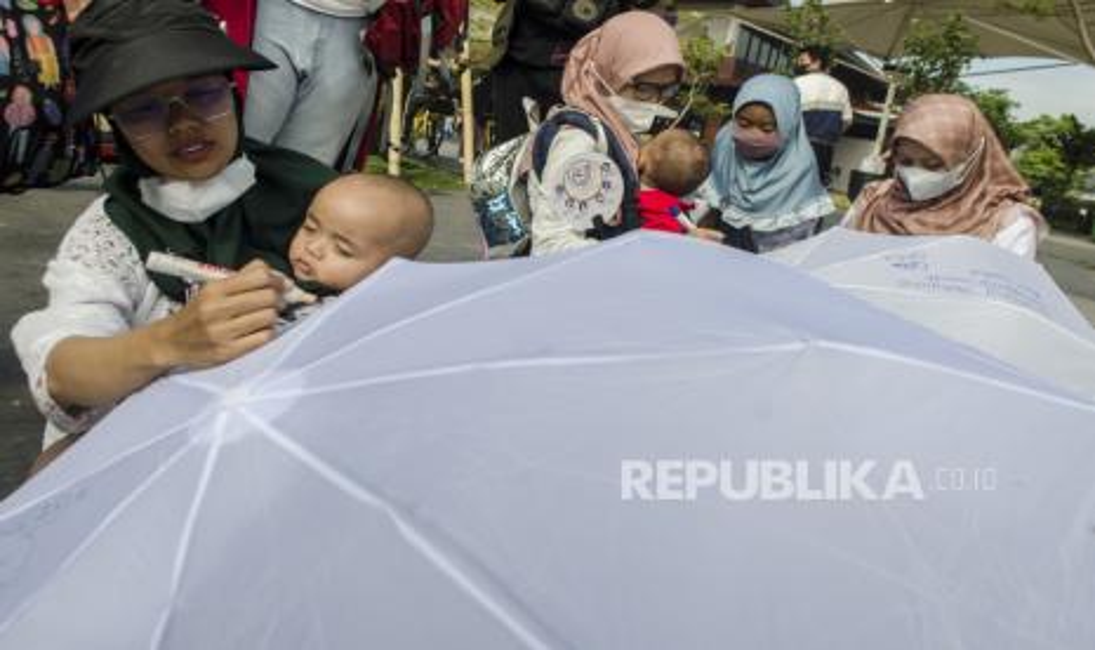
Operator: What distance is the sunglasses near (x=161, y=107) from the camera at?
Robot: 187.9 cm
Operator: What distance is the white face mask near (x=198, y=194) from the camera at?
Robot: 196.4 cm
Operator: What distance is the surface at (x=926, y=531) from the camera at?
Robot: 133.2 cm
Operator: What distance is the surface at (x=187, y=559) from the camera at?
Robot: 130.6 cm
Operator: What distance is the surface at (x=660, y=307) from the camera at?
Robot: 138.7 cm
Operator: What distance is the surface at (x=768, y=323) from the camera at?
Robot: 139.4 cm
